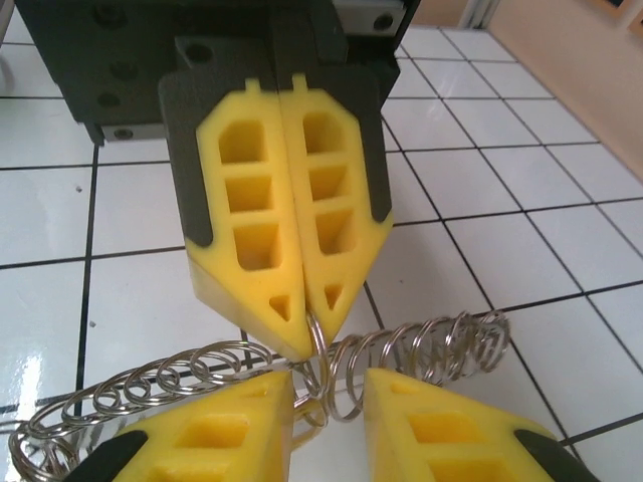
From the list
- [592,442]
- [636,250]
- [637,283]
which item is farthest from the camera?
[636,250]

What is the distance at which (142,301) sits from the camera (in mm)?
274

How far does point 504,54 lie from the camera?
0.644m

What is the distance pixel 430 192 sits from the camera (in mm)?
400

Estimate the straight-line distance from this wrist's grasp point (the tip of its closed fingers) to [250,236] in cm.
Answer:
4.1

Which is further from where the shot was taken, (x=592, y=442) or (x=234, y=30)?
(x=592, y=442)

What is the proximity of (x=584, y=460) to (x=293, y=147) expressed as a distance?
11.74 inches

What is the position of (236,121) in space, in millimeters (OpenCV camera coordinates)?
(-19, -28, 90)

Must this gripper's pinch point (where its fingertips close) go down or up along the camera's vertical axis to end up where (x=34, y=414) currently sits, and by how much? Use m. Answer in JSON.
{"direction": "down", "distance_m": 0.058}

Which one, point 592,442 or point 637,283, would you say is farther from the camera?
point 637,283

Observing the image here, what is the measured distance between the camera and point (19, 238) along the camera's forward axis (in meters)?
0.286

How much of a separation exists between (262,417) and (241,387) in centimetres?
1.4

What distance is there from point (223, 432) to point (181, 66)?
8.2 centimetres

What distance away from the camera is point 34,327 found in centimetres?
25.0

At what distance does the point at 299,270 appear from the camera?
93 millimetres

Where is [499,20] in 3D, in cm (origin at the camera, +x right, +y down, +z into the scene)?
(32.5, -40.9, 71.5)

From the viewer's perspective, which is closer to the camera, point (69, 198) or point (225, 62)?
point (225, 62)

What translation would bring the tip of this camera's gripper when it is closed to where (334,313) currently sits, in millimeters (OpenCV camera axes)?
(1, -18, 3)

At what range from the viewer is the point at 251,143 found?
9.6cm

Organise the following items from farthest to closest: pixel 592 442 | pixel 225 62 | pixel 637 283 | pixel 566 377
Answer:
pixel 637 283 → pixel 566 377 → pixel 592 442 → pixel 225 62

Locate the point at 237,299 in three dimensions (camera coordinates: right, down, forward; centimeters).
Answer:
(-1.9, 1.2, 8.9)

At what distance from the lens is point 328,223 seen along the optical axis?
10.0cm

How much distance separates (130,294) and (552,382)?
0.313 m

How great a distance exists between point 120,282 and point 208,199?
22.8 cm

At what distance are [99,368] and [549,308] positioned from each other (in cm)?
34.4

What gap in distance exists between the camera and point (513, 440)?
2.37 inches

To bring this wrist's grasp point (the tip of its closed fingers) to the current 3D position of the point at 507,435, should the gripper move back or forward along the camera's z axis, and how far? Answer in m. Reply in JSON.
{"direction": "back", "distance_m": 0.032}
